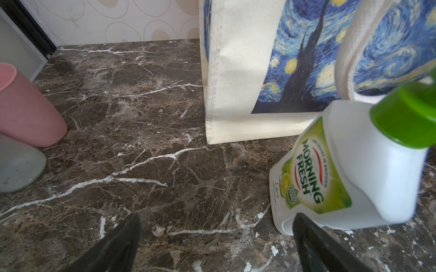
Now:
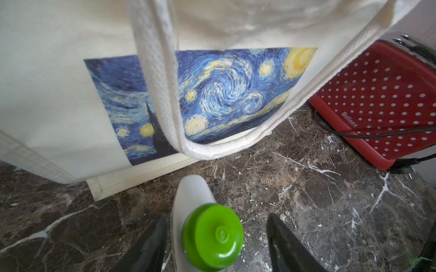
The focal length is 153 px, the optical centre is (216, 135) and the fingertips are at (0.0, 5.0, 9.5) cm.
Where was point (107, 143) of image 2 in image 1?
[260, 70]
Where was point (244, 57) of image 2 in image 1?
out of view
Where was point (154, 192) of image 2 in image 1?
[253, 150]
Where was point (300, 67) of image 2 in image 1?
out of view
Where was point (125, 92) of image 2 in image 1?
[297, 17]
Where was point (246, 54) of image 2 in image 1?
out of view
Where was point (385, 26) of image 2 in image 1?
out of view
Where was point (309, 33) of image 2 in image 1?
out of view
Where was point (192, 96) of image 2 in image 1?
[342, 38]
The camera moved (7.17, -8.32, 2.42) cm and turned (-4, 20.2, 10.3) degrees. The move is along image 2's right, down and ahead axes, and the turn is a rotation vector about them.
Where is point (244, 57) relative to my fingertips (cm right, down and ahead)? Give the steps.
Match in image 1: out of view, so can't triangulate
Depth by eye ~ 15.1 cm
Right of the camera ~ 2.8 cm
Down from the camera ~ -7.3 cm
From the fingertips = (right, down, depth) - fingertips = (2.8, -7.3, 15.1) - (0.0, 5.0, 9.5) = (2.8, -12.3, 5.6) cm
Would the fingertips close on that exact spot? no
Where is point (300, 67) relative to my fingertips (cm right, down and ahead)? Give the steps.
Match in image 1: out of view, so can't triangulate
Depth by eye ~ 19.2 cm
Right of the camera ~ 10.6 cm
Down from the camera ~ -8.1 cm
From the fingertips = (right, down, depth) - fingertips = (10.6, -8.1, 19.2) - (0.0, 5.0, 9.5) = (10.6, -13.1, 9.7) cm
Would the fingertips close on that exact spot? no
